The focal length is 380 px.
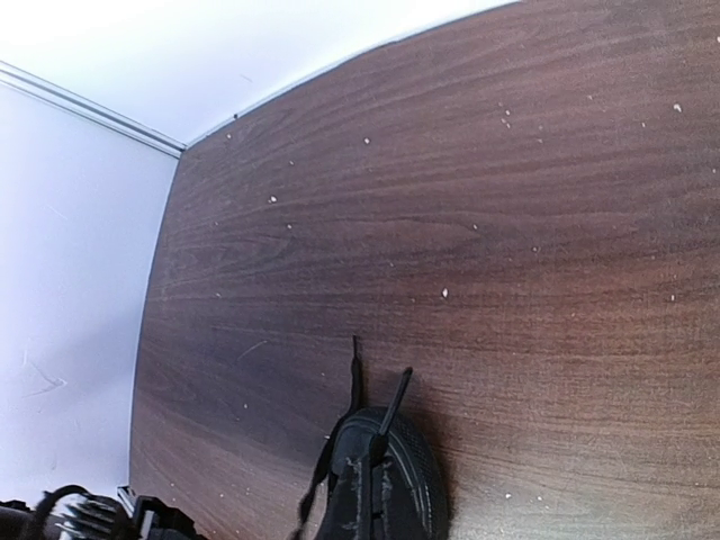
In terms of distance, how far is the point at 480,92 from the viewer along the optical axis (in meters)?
0.296

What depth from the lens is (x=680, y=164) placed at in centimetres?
18.6

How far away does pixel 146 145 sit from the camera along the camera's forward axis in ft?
2.222

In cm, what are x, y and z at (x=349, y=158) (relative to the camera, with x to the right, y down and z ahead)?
(-1.6, -11.1, 37.5)

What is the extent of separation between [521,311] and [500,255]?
0.042 metres

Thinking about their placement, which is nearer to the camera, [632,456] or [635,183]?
[632,456]

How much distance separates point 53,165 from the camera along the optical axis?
1.711 ft

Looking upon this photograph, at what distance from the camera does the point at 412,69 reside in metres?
0.355

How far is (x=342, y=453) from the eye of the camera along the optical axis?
240 millimetres

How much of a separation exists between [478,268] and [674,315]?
0.140 metres

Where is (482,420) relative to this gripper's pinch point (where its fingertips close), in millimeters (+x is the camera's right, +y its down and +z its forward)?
(76, 48, 142)

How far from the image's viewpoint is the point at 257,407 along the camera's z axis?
36.8 cm

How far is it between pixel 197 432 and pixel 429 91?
47.8 centimetres

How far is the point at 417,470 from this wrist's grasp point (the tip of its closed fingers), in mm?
148

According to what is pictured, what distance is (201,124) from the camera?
643 mm

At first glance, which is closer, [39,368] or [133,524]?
[133,524]

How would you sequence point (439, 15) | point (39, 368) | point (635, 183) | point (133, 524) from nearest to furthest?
point (133, 524) → point (635, 183) → point (439, 15) → point (39, 368)

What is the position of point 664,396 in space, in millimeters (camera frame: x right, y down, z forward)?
(175, 75, 167)

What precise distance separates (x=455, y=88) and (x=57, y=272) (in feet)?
2.267

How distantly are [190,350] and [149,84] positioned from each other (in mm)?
440

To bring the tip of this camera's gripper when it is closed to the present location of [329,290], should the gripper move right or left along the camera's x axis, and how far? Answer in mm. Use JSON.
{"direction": "left", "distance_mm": 35}

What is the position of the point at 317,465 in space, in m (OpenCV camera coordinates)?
(-0.042, 0.172, 0.300)

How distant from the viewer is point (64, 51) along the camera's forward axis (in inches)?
16.06

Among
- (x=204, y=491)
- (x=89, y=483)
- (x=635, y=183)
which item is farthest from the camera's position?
(x=89, y=483)

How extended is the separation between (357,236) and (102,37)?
0.492m

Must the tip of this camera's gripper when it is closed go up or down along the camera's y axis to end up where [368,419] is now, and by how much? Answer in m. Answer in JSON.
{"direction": "down", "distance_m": 0.046}

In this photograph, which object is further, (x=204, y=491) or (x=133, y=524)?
(x=204, y=491)
